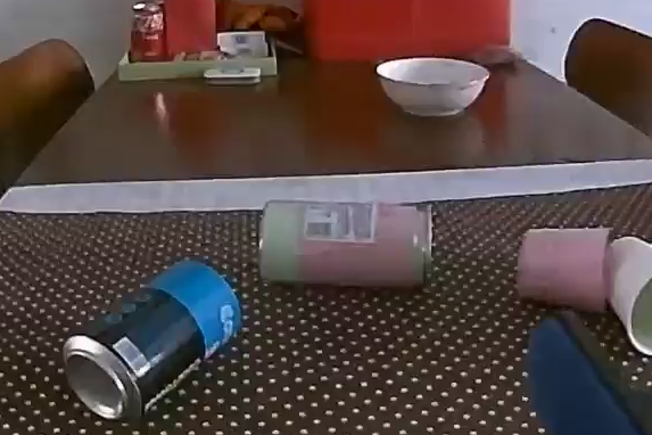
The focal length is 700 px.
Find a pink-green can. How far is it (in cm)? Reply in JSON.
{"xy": [366, 245], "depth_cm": 53.8}
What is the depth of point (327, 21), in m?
1.36
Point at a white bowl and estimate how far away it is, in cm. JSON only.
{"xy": [423, 96], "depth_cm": 99.7}
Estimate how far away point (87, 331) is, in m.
0.42
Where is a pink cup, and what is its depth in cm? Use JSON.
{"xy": [562, 265], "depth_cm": 49.1}
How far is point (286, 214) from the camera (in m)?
0.56
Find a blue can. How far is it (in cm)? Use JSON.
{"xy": [171, 327], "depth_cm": 43.3}
